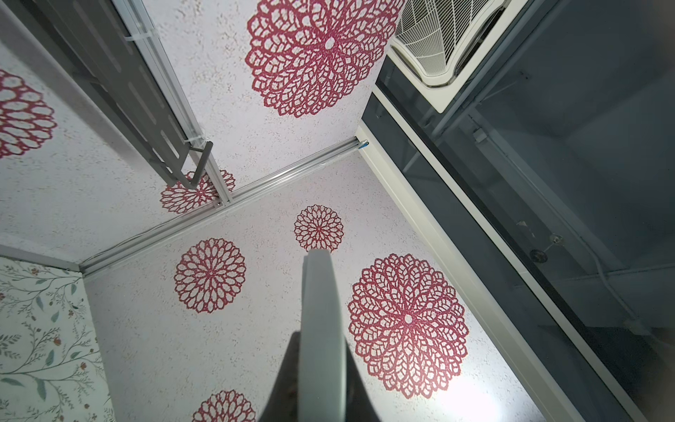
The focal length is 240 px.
distance from camera to the surface at 59,73, in cm?

32.8 cm

What's the distance from my viewpoint to the surface at 263,159, in cm?

73.5 cm

Distance from the surface at 379,302 to the surface at 59,73, in cm?

82.7 cm

Give me the depth of the surface at 330,284. [cm]

7.9 cm

Say the depth of the surface at 129,168. [cm]

51.2 cm

